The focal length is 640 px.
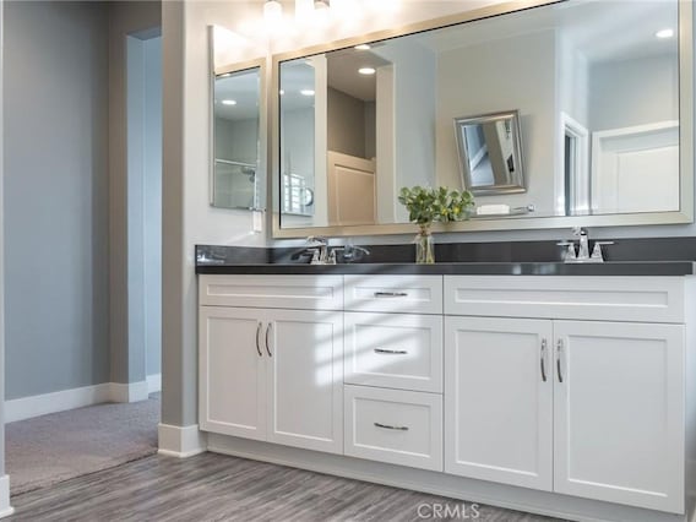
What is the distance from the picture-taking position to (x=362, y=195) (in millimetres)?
3227

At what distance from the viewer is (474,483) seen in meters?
2.38

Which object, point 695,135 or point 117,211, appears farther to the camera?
point 117,211

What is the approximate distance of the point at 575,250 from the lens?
2.65 m

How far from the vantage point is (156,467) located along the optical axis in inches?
111

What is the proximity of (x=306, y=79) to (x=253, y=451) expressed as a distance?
1905mm

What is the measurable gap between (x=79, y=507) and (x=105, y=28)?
3.18m

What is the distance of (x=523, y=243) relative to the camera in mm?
2774

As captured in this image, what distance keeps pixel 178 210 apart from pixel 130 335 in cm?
152

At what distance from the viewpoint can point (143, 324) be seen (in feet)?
14.2

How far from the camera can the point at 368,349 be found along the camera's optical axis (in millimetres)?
2573

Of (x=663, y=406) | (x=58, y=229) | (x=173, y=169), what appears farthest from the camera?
(x=58, y=229)

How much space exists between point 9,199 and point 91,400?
1.35 m

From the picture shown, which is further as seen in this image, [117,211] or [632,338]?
[117,211]

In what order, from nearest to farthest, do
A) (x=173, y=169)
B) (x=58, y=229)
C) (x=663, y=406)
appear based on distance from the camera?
(x=663, y=406)
(x=173, y=169)
(x=58, y=229)

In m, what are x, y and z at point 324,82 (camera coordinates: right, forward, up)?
(-0.12, 3.35, 0.93)

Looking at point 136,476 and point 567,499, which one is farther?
point 136,476

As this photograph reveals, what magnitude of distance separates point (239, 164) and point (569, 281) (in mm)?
1824

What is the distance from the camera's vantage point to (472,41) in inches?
115

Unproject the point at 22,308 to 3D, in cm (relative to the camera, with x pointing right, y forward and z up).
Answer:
(-190, 375, -28)

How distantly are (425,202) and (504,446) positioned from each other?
114cm

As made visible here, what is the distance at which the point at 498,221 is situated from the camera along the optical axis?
9.27 feet

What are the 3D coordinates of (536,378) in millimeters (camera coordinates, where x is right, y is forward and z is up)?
(645, 2217, -402)
